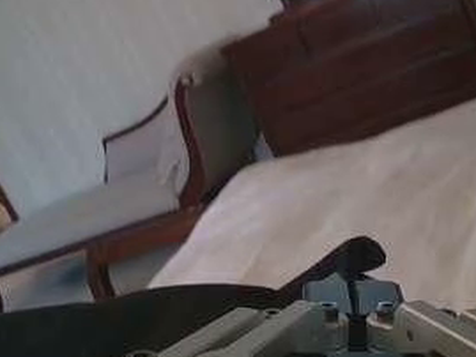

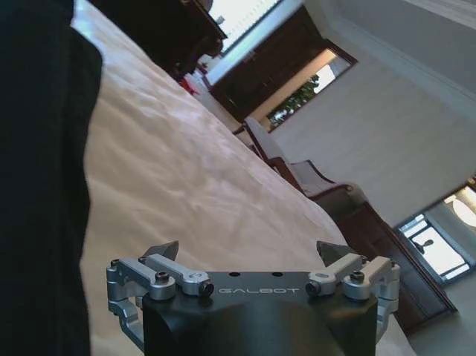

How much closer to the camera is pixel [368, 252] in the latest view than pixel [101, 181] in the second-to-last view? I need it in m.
1.7 m.

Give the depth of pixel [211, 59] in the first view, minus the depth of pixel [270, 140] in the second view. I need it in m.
-0.9 m.

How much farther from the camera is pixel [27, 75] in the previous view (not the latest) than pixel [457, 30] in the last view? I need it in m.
1.5 m.

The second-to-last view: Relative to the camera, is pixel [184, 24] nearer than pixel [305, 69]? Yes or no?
No.

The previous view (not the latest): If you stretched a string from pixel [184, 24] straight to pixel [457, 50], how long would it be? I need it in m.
1.6 m.

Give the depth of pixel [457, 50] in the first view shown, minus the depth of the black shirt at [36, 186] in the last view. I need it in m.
2.6 m.

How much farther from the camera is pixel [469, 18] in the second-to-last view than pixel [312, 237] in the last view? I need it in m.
1.9 m.

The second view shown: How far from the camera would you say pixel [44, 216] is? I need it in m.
0.2 m.

